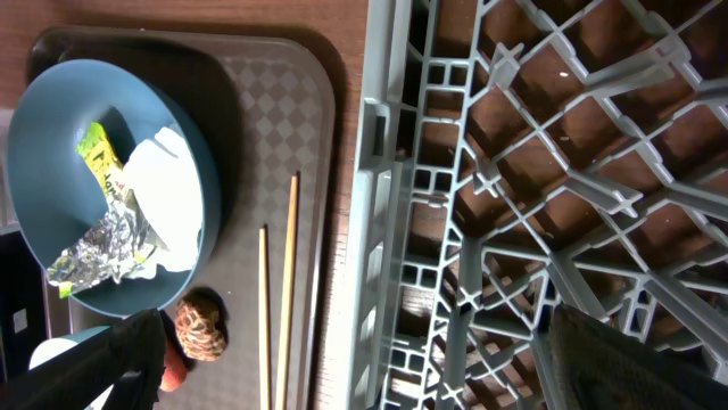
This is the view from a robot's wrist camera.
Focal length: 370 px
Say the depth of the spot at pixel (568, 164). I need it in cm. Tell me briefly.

The spot at pixel (568, 164) sits 21.9 cm from the camera.

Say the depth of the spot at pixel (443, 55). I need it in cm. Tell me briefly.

The spot at pixel (443, 55) sits 23.7 cm from the camera.

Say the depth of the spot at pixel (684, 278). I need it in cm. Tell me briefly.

The spot at pixel (684, 278) sits 21.2 cm from the camera.

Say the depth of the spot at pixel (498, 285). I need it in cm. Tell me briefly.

The spot at pixel (498, 285) sits 23.5 cm from the camera.

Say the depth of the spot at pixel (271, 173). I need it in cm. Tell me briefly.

The spot at pixel (271, 173) sits 29.1 cm from the camera.

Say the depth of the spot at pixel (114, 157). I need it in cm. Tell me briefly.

The spot at pixel (114, 157) sits 30.9 cm from the camera.

